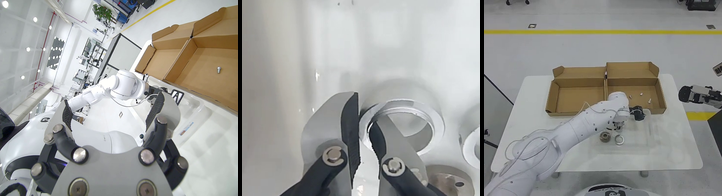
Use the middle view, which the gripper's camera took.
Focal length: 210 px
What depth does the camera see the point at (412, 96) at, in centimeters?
12 cm.
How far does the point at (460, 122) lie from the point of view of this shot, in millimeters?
129 mm.
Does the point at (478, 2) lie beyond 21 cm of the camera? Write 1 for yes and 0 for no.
0
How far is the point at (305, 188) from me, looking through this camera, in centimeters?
7 cm.
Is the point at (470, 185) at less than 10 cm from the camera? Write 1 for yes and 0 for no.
0
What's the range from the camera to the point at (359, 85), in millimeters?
127 mm.
